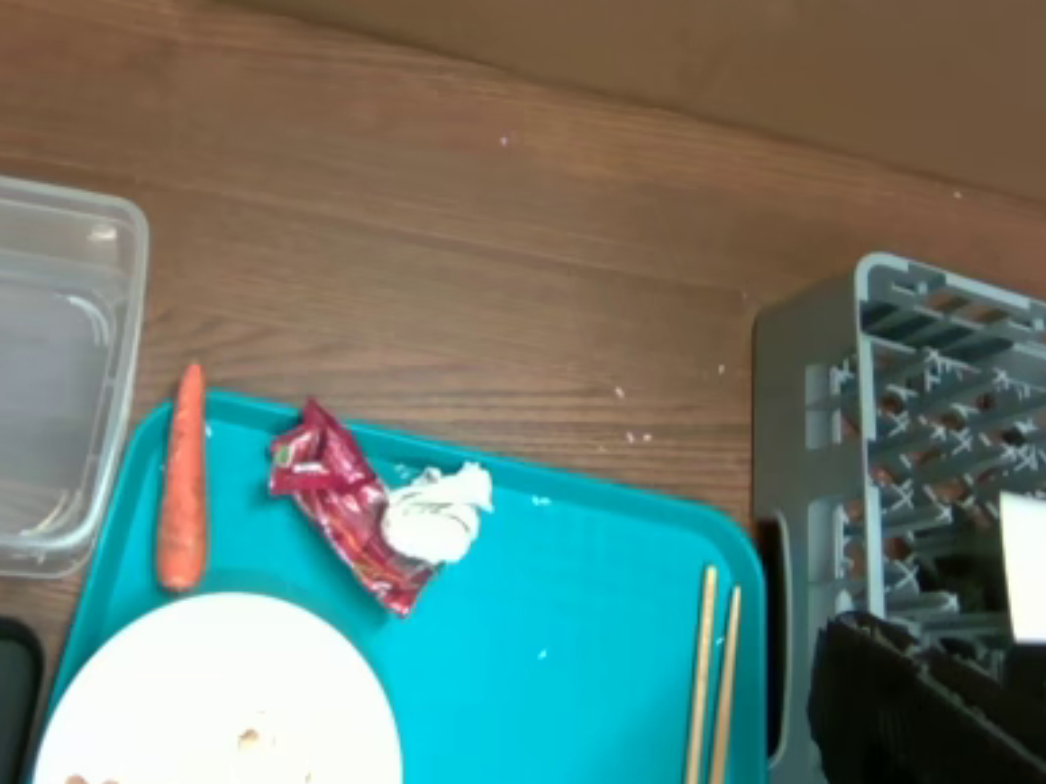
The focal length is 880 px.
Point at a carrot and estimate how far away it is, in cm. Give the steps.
Position in the image: (182, 544)
Opposite edges: (182, 377), (182, 590)
Span in pixels = 590 - 377 = 213 px
Real span ≈ 12.0 cm
Depth = focal length × real span / span in pixels = 880 × 12.0 / 213 = 49.6 cm
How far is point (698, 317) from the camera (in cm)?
65.4
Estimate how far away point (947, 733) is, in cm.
7.3
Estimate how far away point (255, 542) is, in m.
0.515
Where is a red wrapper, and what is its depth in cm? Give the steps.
Position in the image: (325, 477)
Opposite edges: (282, 435), (428, 580)
Span in pixels = √((428 - 282)² + (580 - 435)²) = 206 px
Real span ≈ 12.0 cm
Depth = focal length × real span / span in pixels = 880 × 12.0 / 206 = 51.3 cm
